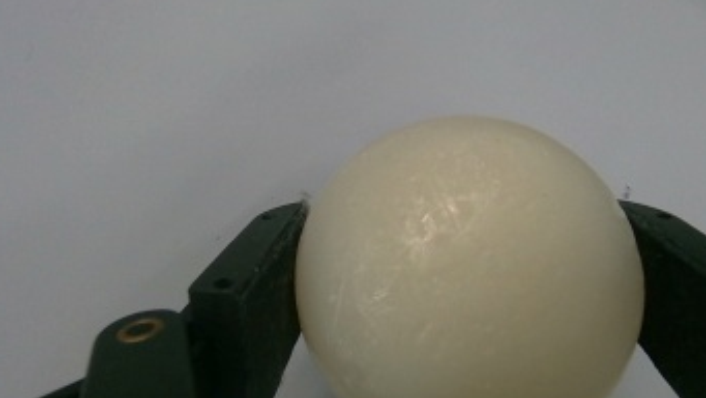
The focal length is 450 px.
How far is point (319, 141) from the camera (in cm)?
15.5
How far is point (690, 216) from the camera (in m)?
0.148
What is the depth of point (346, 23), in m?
0.177
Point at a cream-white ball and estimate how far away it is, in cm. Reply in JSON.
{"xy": [471, 276], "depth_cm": 7.1}
